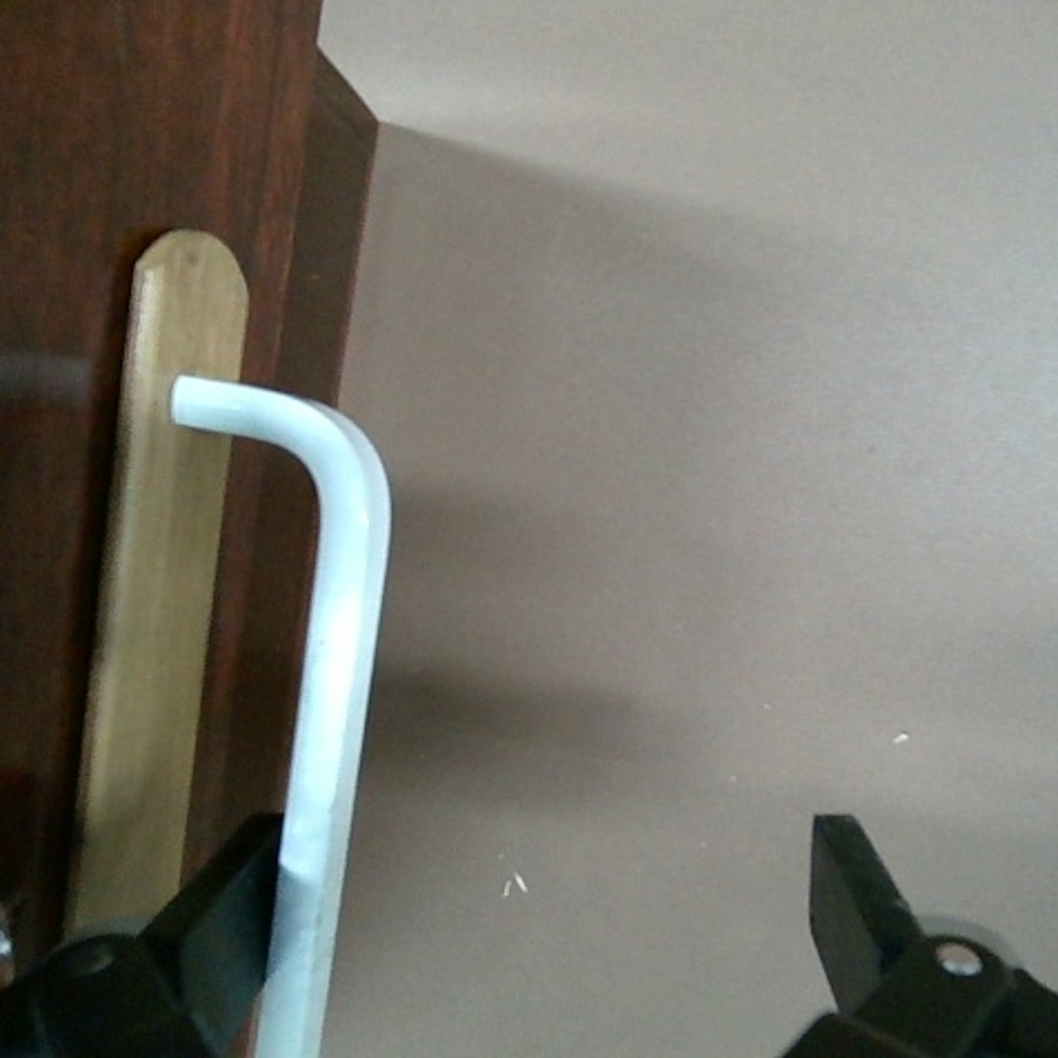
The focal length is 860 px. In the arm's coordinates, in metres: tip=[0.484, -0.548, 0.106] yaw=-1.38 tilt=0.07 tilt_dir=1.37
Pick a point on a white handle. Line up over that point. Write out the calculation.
White handle: at (316, 434)
Going straight down, the gripper lands at: (605, 705)
Gap right in the picture ~ -0.031 m
Gap up in the picture ~ 0.079 m
Picture right, in the arm's axes = (cos(yaw), sin(yaw)) = (cos(-1.38), sin(-1.38)) = (0.190, -0.982)
Picture up, in the arm's axes = (-sin(yaw), cos(yaw)) = (0.982, 0.190)
Move = gap right * picture right + gap up * picture up = -0.031 * (0.190, -0.982) + 0.079 * (0.982, 0.190) = (0.072, 0.045) m
New position = tip + move = (0.484, -0.548) + (0.072, 0.045) = (0.556, -0.503) m
Length of the move = sqrt(0.072**2 + 0.045**2) = 0.085 m
Already lined up (within 0.02 m)? 0.085 >= 0.02, so no
